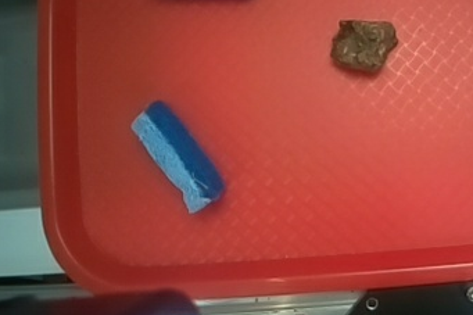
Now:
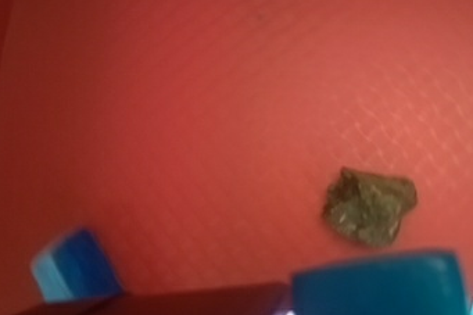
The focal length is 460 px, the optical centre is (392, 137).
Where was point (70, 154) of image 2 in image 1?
[141, 55]
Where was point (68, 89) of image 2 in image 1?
[132, 10]
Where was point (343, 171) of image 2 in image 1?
[341, 23]
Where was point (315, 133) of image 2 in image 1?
[316, 6]
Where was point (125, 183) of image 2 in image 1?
[186, 67]
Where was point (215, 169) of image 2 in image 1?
[249, 44]
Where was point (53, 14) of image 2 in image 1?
out of view
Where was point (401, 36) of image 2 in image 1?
out of view
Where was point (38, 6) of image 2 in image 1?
out of view
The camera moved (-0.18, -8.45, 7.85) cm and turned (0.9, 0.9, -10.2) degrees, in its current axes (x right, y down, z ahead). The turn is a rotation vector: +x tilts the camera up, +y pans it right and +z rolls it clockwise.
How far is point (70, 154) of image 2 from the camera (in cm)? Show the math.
In image 1: (141, 55)
Lens distortion: too large to triangulate
Depth: about 20.8 cm
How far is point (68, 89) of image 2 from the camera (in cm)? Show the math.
In image 1: (132, 10)
Lens distortion: too large to triangulate
Depth: about 21.1 cm
